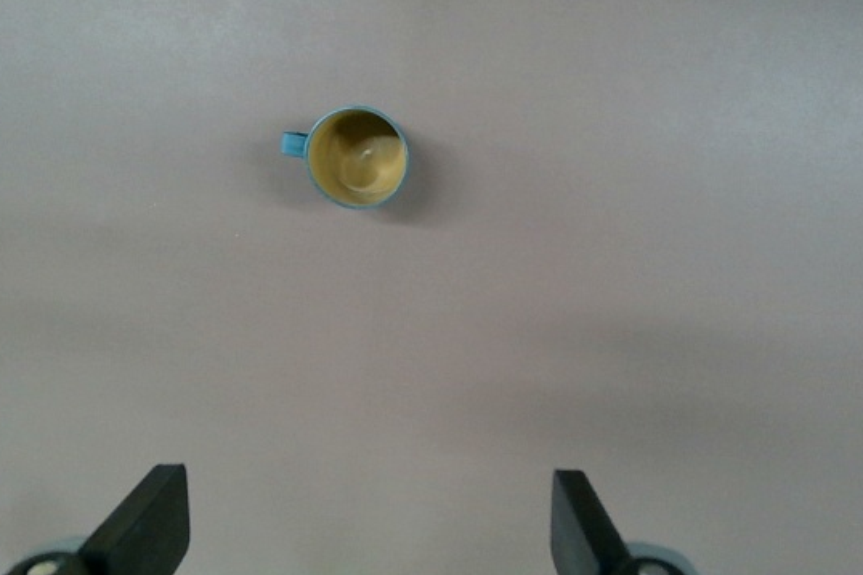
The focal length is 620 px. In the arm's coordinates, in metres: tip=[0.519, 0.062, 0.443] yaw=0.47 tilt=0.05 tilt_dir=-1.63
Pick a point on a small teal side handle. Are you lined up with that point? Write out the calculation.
Small teal side handle: at (292, 142)
Where the gripper would land: (413, 243)
Offset right in the image ≈ -0.096 m
Offset up in the image ≈ 0.096 m
Image right, in the arm's axes = (cos(yaw), sin(yaw)) = (cos(0.47), sin(0.47)) = (0.892, 0.453)
Image up, in the arm's axes = (-sin(yaw), cos(yaw)) = (-0.453, 0.892)
Move = offset right × image right + offset up × image up = -0.096 × (0.892, 0.453) + 0.096 × (-0.453, 0.892) = (-0.129, 0.042) m
Goal = tip + move = (0.519, 0.062) + (-0.129, 0.042) = (0.390, 0.104) m
Distance to move = √((-0.129)² + 0.042²) = 0.136 m
Lined up (within 0.02 m)? 0.136 ≥ 0.02, so no
